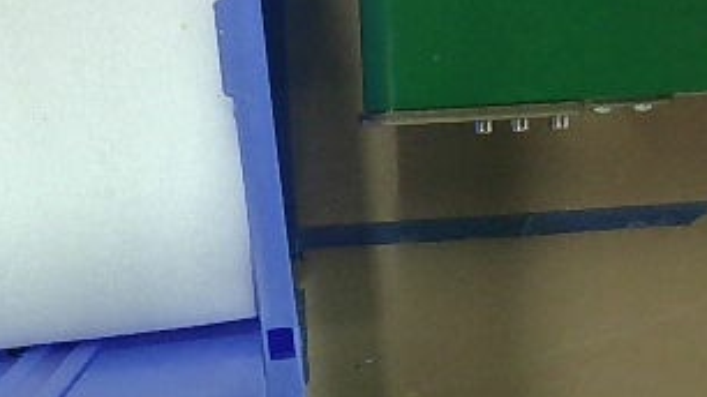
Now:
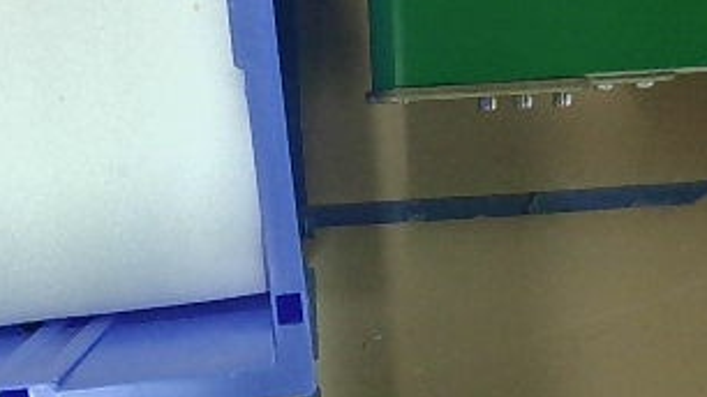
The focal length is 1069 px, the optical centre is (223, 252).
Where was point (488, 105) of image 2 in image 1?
[483, 127]
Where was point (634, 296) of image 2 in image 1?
[629, 319]
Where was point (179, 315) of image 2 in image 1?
[166, 340]
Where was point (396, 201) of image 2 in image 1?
[388, 222]
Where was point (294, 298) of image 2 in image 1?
[285, 332]
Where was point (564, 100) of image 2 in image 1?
[561, 123]
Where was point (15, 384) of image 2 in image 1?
out of view
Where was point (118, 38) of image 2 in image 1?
[104, 57]
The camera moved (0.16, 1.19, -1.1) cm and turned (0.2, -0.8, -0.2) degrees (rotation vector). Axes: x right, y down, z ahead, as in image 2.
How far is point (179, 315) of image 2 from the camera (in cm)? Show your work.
Same point in image 1: (166, 340)
Lens distortion: small
Corrected for the turn = (166, 340) rotated by (-0.2, 0.8, 0.2) degrees = (181, 344)
Shift in y = 344 − 315 = 29 px
Pixels from centre = 344 − 252 = 92 px
Depth = (focal length × move down − pixels from centre × move ahead) ÷ shift = (1069 × 1.19 − 92 × (-1.1)) ÷ 29 = (1272.11 − (-101.2)) ÷ 29 = 1373.31 ÷ 29 = 47.4 cm
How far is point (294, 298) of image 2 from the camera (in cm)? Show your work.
Same point in image 1: (285, 332)
Lens distortion: small
Corrected for the turn = (285, 332) rotated by (-0.2, 0.8, 0.2) degrees = (300, 336)
Shift in y = 336 − 298 = 38 px
Pixels from centre = 336 − 252 = 84 px
Depth = (focal length × move down − pixels from centre × move ahead) ÷ shift = (1069 × 1.19 − 84 × (-1.1)) ÷ 38 = (1272.11 − (-92.4)) ÷ 38 = 1364.51 ÷ 38 = 35.9 cm
